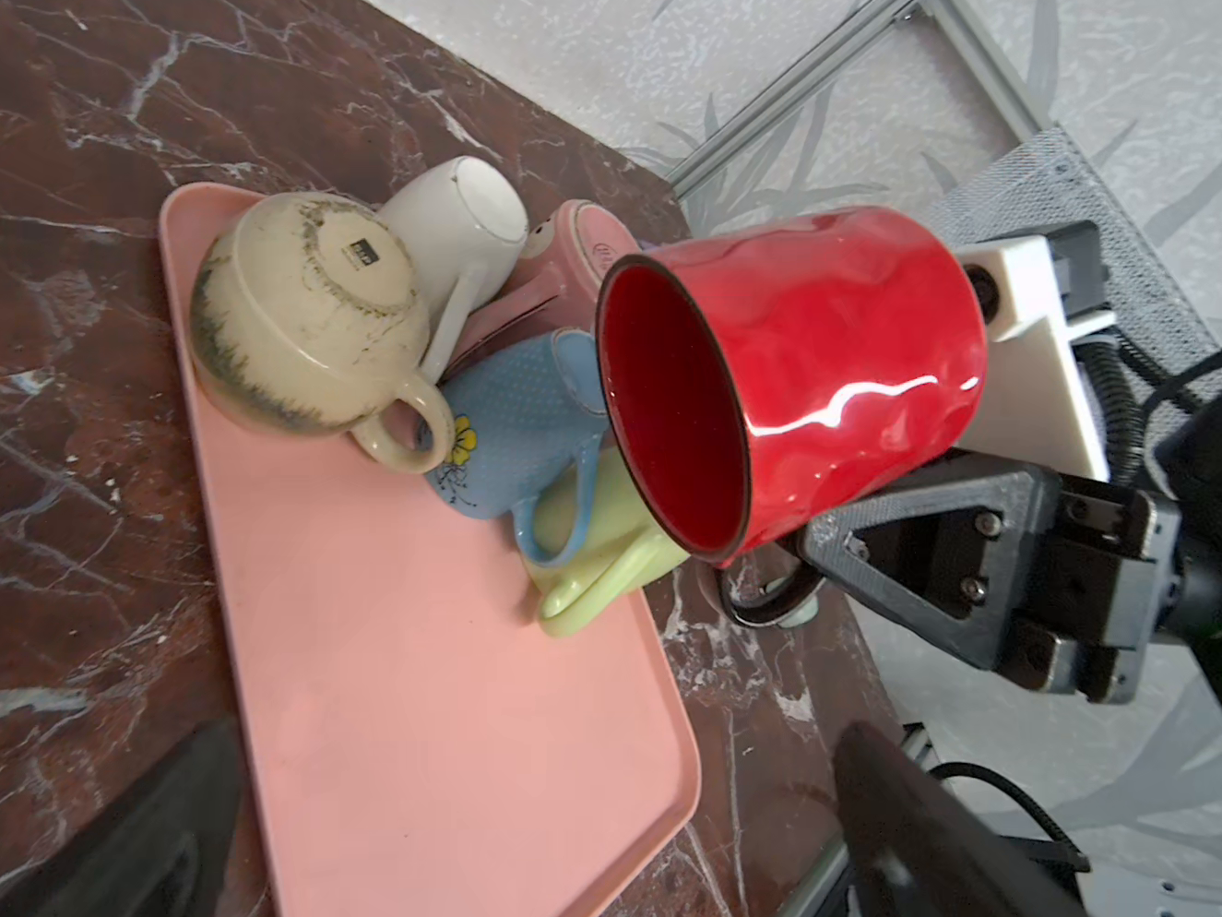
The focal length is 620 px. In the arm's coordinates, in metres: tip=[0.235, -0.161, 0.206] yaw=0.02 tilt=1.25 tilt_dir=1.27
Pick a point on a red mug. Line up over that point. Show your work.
Red mug: at (795, 341)
Spot straight below the gripper: (129, 859)
Error right in the picture ≈ 0.053 m
Error up in the picture ≈ 0.088 m
Picture right, in the arm's axes = (cos(yaw), sin(yaw)) = (cos(0.02), sin(0.02)) = (1.000, 0.020)
Picture up, in the arm's axes = (-sin(yaw), cos(yaw)) = (-0.020, 1.000)
Move = error right · picture right + error up · picture up = 0.053 · (1.000, 0.020) + 0.088 · (-0.020, 1.000) = (0.051, 0.089) m
Goal = tip + move = (0.235, -0.161) + (0.051, 0.089) = (0.286, -0.072) m
Length of the move = √(0.051² + 0.089²) = 0.103 m
Lined up already (within 0.02 m)? 0.103 ≥ 0.02, so no
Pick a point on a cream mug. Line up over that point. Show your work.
Cream mug: at (309, 318)
Spot straight below the gripper: (129, 859)
Error right in the picture ≈ -0.017 m, after correcting for the viewing angle (in raw pixels, the point is right of the landing spot)
Error up in the picture ≈ 0.160 m
Picture right, in the arm's axes = (cos(yaw), sin(yaw)) = (cos(0.02), sin(0.02)) = (1.000, 0.020)
Picture up, in the arm's axes = (-sin(yaw), cos(yaw)) = (-0.020, 1.000)
Move = error right · picture right + error up · picture up = -0.017 · (1.000, 0.020) + 0.160 · (-0.020, 1.000) = (-0.020, 0.160) m
Goal = tip + move = (0.235, -0.161) + (-0.020, 0.160) = (0.215, -0.001) m
Length of the move = √((-0.020)² + 0.160²) = 0.161 m
Lined up already (within 0.02 m)? 0.161 ≥ 0.02, so no
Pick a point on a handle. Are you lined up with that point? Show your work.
Handle: at (420, 395)
Spot straight below the gripper: (129, 859)
Error right in the picture ≈ 0.045 m
Error up in the picture ≈ 0.167 m
Picture right, in the arm's axes = (cos(yaw), sin(yaw)) = (cos(0.02), sin(0.02)) = (1.000, 0.020)
Picture up, in the arm's axes = (-sin(yaw), cos(yaw)) = (-0.020, 1.000)
Move = error right · picture right + error up · picture up = 0.045 · (1.000, 0.020) + 0.167 · (-0.020, 1.000) = (0.042, 0.168) m
Goal = tip + move = (0.235, -0.161) + (0.042, 0.168) = (0.277, 0.007) m
Length of the move = √(0.042² + 0.168²) = 0.173 m
Lined up (within 0.02 m)? 0.173 ≥ 0.02, so no
